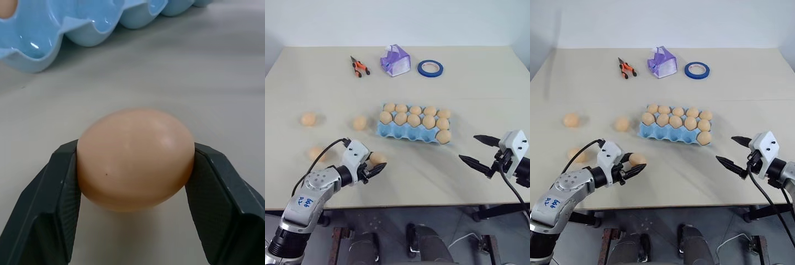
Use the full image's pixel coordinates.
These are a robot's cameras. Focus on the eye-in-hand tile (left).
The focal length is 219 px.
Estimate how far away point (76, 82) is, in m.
0.17
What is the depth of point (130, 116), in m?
0.09
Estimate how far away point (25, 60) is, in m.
0.15
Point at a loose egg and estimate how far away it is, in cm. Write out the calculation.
Position in the image: (135, 158)
Edges: (77, 160), (193, 160)
Span in pixels = 193 - 77 = 116 px
True span: about 4.3 cm
Distance from the camera = focal length * true span / span in pixels = 219 * 4.3 / 116 = 8.1 cm
